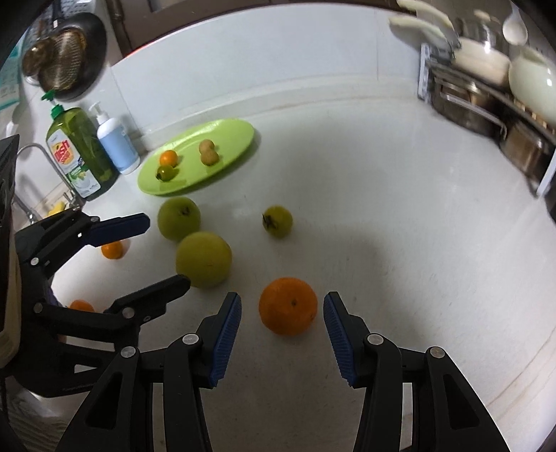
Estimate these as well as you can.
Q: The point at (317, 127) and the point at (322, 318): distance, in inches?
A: 12.7 inches
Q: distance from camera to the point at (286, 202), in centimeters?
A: 24.7 centimeters
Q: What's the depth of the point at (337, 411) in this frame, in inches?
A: 4.2 inches
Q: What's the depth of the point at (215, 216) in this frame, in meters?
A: 0.254 meters
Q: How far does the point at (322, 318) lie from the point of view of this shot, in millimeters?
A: 158 millimeters
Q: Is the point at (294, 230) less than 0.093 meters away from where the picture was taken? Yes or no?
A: No
